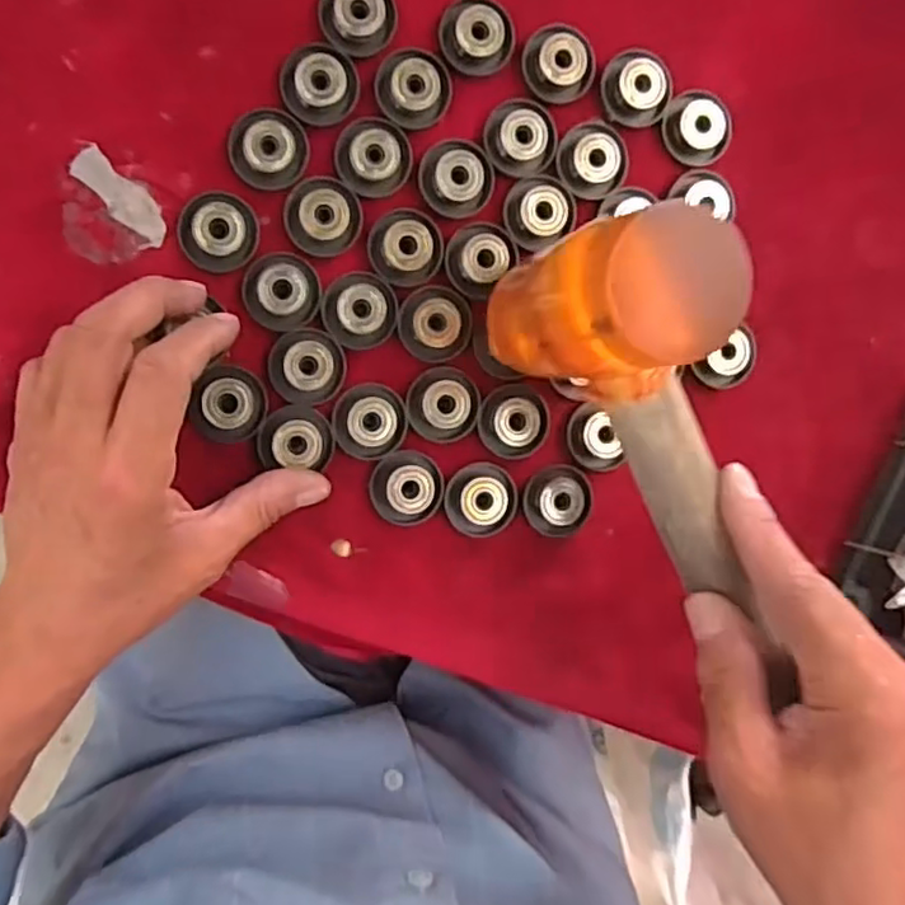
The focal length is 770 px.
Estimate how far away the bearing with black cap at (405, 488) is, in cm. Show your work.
Edge pixels: (405, 450), (405, 526)
Actual size ≈ 3.4 cm
Size in the image = 526 − 450 = 76 px
Depth = focal length × actual size ÷ size in the image = 770 × 3.4 ÷ 76 = 34.4 cm
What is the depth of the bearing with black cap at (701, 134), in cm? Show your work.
Edge pixels: (696, 91), (696, 168)
Actual size ≈ 3.5 cm
Size in the image = 168 − 91 = 77 px
Depth = focal length × actual size ÷ size in the image = 770 × 3.5 ÷ 77 = 35.0 cm
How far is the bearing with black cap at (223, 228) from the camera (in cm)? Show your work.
Edge pixels: (177, 231), (258, 231)
Actual size ≈ 3.4 cm
Size in the image = 258 − 177 = 81 px
Depth = focal length × actual size ÷ size in the image = 770 × 3.4 ÷ 81 = 32.3 cm
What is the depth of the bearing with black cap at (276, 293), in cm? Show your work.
Edge pixels: (241, 293), (320, 293)
Actual size ≈ 3.4 cm
Size in the image = 320 − 241 = 79 px
Depth = focal length × actual size ÷ size in the image = 770 × 3.4 ÷ 79 = 33.1 cm
